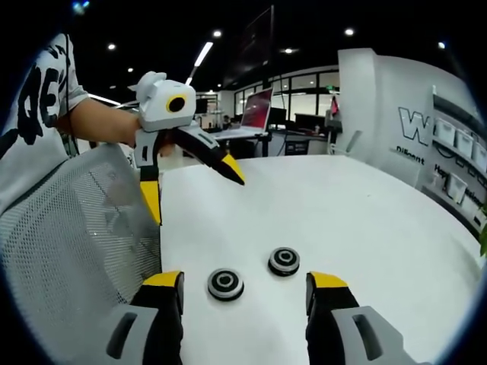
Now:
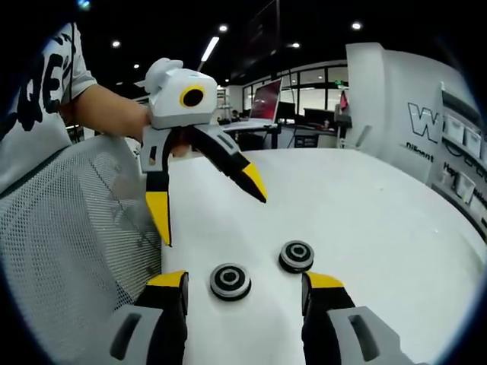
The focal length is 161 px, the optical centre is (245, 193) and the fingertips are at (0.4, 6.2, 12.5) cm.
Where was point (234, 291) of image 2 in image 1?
[229, 292]
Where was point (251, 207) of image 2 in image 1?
[242, 211]
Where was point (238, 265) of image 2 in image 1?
[232, 270]
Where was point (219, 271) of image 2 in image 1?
[216, 275]
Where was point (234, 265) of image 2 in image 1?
[229, 269]
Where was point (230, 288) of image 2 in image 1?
[225, 290]
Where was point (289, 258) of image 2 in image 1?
[277, 263]
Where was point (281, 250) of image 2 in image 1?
[270, 256]
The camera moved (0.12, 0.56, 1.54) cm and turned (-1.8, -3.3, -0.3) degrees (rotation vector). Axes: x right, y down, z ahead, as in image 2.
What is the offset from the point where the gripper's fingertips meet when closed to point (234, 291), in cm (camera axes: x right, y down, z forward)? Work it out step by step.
Match in image 1: (229, 292)
Lens distortion: too large to triangulate
Depth by eye ≈ 13.5 cm
Right of the camera ≈ -1.1 cm
Down from the camera ≈ 9.5 cm
From the fingertips = (right, down, depth) - fingertips = (-1.1, 9.5, 13.5) - (0.4, 6.2, 12.5) = (-1.5, 3.3, 1.0) cm
Is that point where the fingertips would close? no
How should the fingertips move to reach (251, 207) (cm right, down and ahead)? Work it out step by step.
Match in image 1: (242, 211)
Lens distortion: small
Corrected for the turn = (242, 211) rotated by (1.8, 3.3, 0.3) degrees = (251, 206)
Disparity in y = 206 - 207 = -1 px, too small to triangulate
Depth by eye ≈ 29.9 cm
Right of the camera = (x - centre x) · depth / focal length = (251 - 245) · 29.9 / 161 = 1.1 cm
Down from the camera = (y - centre y) · depth / focal length = (207 - 193) · 29.9 / 161 = 2.6 cm
From the fingertips = (right, down, depth) - fingertips = (1.1, 2.6, 29.9) - (0.4, 6.2, 12.5) = (0.7, -3.6, 17.4) cm
Is that point where the fingertips would close? no
